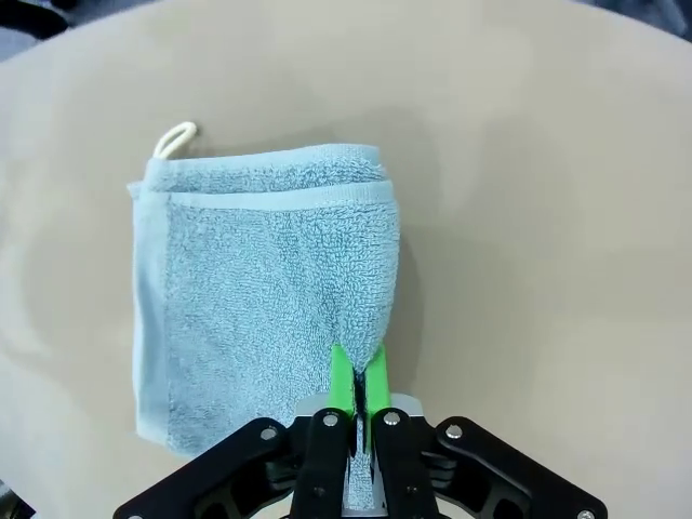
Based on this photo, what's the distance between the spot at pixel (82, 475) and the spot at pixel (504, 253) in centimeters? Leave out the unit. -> 43.6
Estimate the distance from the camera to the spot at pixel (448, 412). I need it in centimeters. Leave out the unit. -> 20.7
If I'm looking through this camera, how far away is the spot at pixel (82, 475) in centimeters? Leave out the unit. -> 30.0
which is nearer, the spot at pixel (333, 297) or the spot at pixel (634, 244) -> spot at pixel (333, 297)
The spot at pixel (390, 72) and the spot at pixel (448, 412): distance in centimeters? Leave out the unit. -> 18.8
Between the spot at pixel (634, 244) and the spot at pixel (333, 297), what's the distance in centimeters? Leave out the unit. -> 16.4
